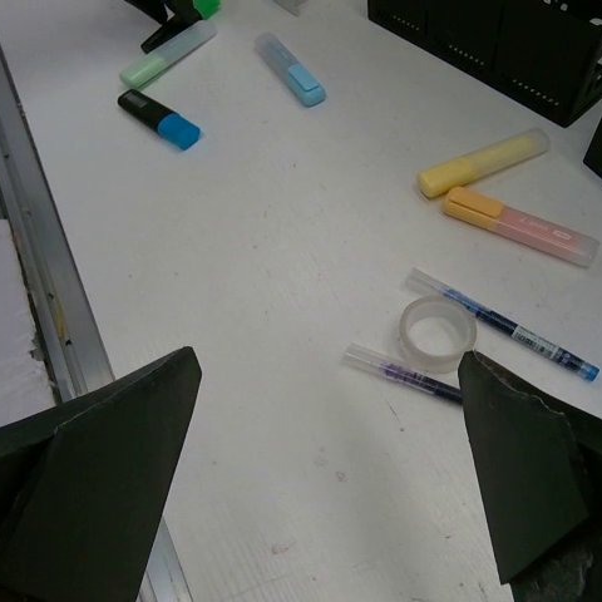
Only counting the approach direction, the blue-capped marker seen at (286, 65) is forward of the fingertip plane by 40.3 centimetres.
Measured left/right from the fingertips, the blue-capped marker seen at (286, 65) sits 5.8 centimetres to the left.
